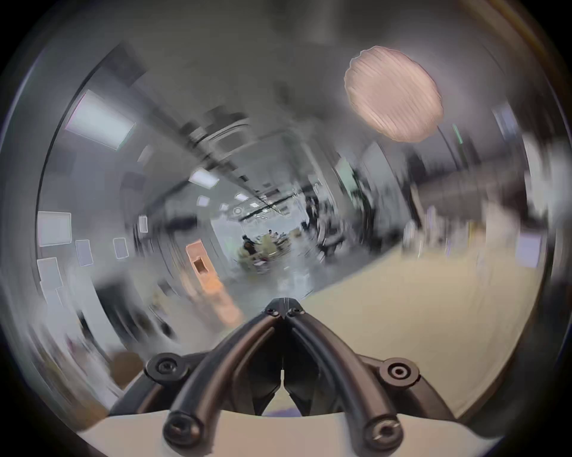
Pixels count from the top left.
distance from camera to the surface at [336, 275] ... 103.0 in
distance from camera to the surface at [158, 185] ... 225.8 in
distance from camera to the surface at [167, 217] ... 261.0 in
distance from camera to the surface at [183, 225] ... 272.9 in
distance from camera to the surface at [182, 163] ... 214.9 in
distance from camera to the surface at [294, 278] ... 142.1 in
